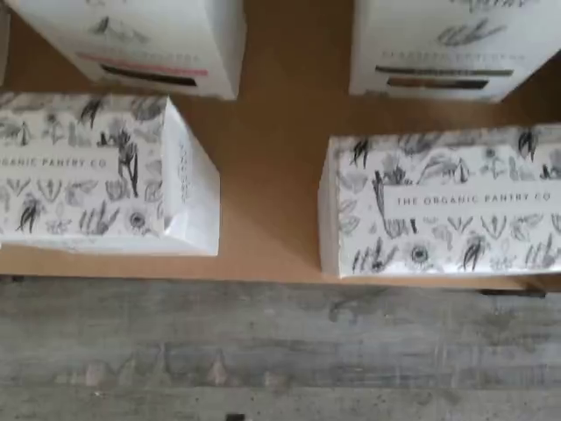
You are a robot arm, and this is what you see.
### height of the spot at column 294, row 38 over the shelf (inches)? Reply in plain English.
Its height is 0.0 inches.

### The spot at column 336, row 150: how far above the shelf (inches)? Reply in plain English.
Its height is 7.3 inches.

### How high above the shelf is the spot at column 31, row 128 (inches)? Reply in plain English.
Its height is 7.4 inches.

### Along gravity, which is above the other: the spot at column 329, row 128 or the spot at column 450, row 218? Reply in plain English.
The spot at column 450, row 218 is higher.

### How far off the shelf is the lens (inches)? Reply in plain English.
The camera is at 16.5 inches.

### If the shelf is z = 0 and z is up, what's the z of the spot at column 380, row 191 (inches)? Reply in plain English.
Its height is 7.4 inches.

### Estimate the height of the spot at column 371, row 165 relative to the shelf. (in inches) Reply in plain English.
It's 7.4 inches up.

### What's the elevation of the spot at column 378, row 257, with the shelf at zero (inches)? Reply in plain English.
It's 7.3 inches up.

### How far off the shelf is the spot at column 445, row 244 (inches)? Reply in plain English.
Its height is 7.4 inches.

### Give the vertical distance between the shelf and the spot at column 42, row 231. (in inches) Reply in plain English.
It's 7.2 inches up.

